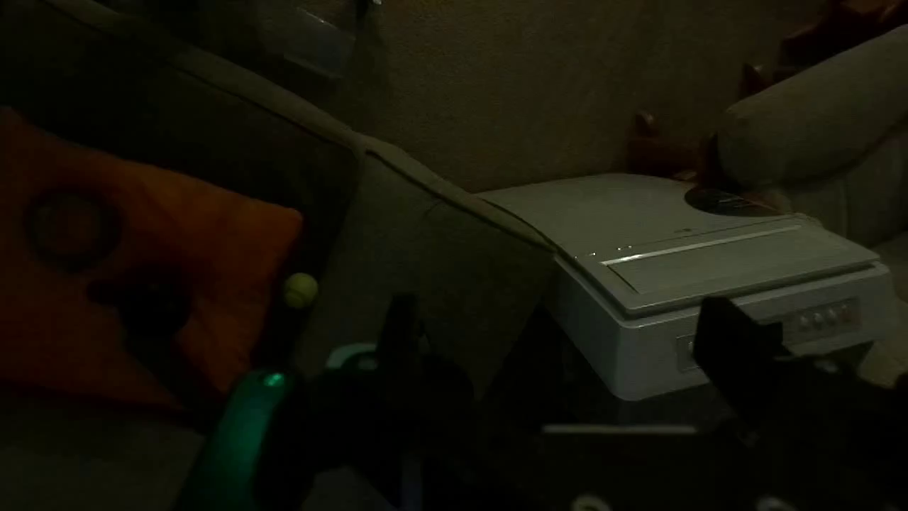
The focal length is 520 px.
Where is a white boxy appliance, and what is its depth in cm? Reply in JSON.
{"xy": [617, 320], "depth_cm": 64.4}
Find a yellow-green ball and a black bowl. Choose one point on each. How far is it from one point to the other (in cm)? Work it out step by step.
Yellow-green ball: at (301, 290), depth ≈ 84.8 cm
Black bowl: at (72, 231), depth ≈ 71.7 cm
Gap across the image ≈ 29.1 cm
Depth gap = 84.8 - 71.7 = 13.1 cm
Total distance = √(gap across the image² + depth gap²) = √(29.1² + 13.1²) = 31.9 cm
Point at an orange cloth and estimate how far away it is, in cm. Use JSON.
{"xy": [206, 227], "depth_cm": 77.5}
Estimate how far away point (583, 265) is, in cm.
74.3
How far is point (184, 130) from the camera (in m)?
0.83
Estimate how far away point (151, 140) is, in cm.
81.9
